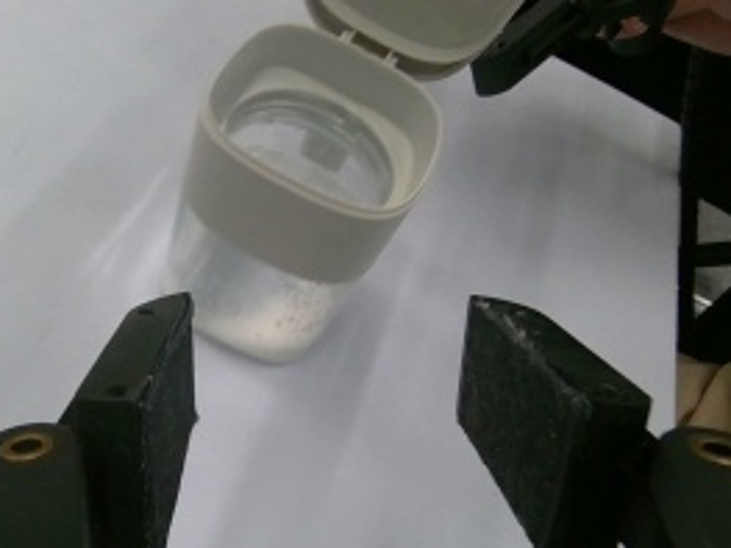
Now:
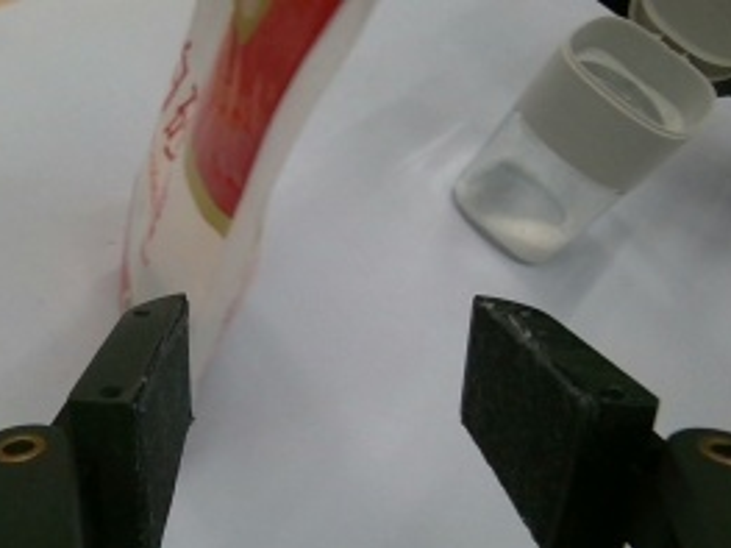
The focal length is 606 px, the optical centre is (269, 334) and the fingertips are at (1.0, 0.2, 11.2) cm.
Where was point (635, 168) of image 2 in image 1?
[361, 254]
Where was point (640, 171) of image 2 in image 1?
[370, 253]
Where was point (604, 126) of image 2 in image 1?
[295, 218]
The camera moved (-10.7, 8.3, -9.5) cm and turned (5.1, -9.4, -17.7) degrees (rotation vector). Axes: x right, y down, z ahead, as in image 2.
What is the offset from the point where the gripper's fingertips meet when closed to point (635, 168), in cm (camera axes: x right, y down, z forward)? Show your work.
In image 1: (361, 254)
Lens distortion: small
Without the rotation = (361, 254) rotated by (-5.1, 9.4, 17.7) degrees = (477, 354)
Disparity in y = 354 - 168 = 186 px
Pixels from centre = 354 - 334 = 20 px
Depth = (focal length · move down - pixels from centre · move ahead) / disparity = (606 · 8.3 - 20 · (-9.5)) / 186 = (5029.8 - (-190)) / 186 = 5219.8 / 186 = 28.1 cm
Right of the camera ≈ 17.1 cm
Down from the camera ≈ -7.8 cm
Offset = (right, down, depth) - fingertips = (17.1, -7.8, 28.1) - (1.0, 0.2, 11.2) = (16.1, -8.0, 16.9) cm
Between the fingers? no
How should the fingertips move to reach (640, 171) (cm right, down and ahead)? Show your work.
In image 1: (370, 253)
Lens distortion: small
Without the rotation = (370, 253) rotated by (-5.1, 9.4, 17.7) degrees = (486, 356)
Disparity in y = 356 - 171 = 185 px
Pixels from centre = 356 - 334 = 22 px
Depth = (focal length · move down - pixels from centre · move ahead) / disparity = (606 · 8.3 - 22 · (-9.5)) / 185 = (5029.8 - (-209)) / 185 = 5238.8 / 185 = 28.3 cm
Right of the camera ≈ 17.5 cm
Down from the camera ≈ -7.7 cm
Offset = (right, down, depth) - fingertips = (17.5, -7.7, 28.3) - (1.0, 0.2, 11.2) = (16.5, -7.9, 17.1) cm
Between the fingers? no
